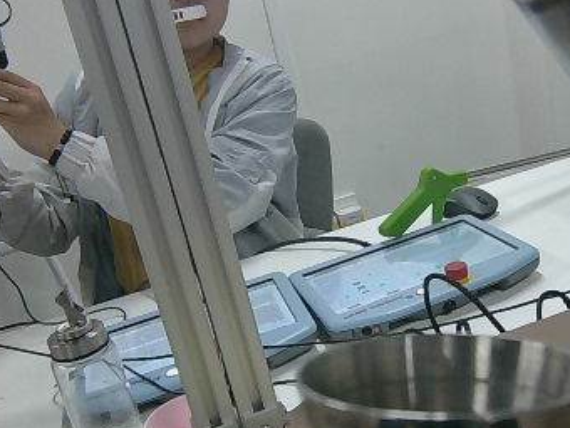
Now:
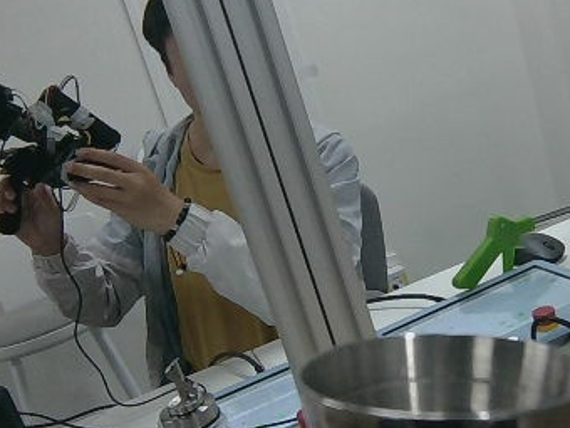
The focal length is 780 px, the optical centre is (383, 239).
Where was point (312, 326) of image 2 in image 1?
[175, 258]
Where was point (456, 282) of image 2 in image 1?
[383, 230]
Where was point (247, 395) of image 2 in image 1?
[161, 323]
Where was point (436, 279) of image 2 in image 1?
[370, 224]
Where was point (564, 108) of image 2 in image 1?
[535, 62]
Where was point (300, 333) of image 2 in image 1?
[166, 270]
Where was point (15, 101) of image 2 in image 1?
out of view
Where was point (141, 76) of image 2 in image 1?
out of view
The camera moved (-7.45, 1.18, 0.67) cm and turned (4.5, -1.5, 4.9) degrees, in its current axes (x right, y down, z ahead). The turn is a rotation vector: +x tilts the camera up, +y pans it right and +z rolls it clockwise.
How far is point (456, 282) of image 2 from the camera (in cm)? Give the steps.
Same point in image 1: (383, 230)
Lens distortion: small
Without the rotation = (383, 230) rotated by (-4.5, 1.5, -4.9) degrees = (405, 290)
Parallax in x = 405 - 456 = -51 px
Pixels from centre = 405 - 383 = 22 px
Depth = (focal length * move right - pixels from centre * move ahead) / parallax = (780 * (-7.45) - 22 * 0.67) / (-51) = (-5811 - 14.74) / (-51) = -5825.74 / (-51) = 114.2 cm
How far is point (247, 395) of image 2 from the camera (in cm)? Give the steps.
Same point in image 1: (161, 323)
Lens distortion: small
Without the rotation = (161, 323) rotated by (-4.5, 1.5, -4.9) degrees = (191, 403)
Parallax in x = 191 - 247 = -56 px
Pixels from centre = 191 - 383 = -192 px
Depth = (focal length * move right - pixels from centre * move ahead) / parallax = (780 * (-7.45) - (-192) * 0.67) / (-56) = (-5811 - (-128.64)) / (-56) = -5682.36 / (-56) = 101.5 cm
